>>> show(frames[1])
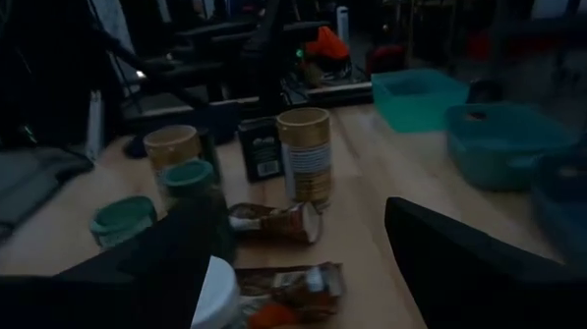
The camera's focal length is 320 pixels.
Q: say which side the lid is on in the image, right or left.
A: left
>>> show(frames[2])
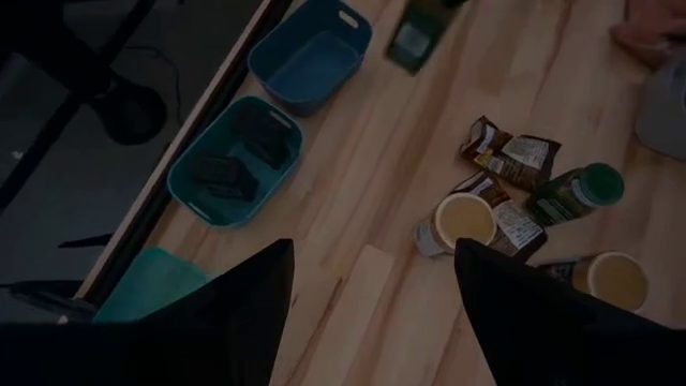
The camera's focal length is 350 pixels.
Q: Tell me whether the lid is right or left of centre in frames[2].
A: right
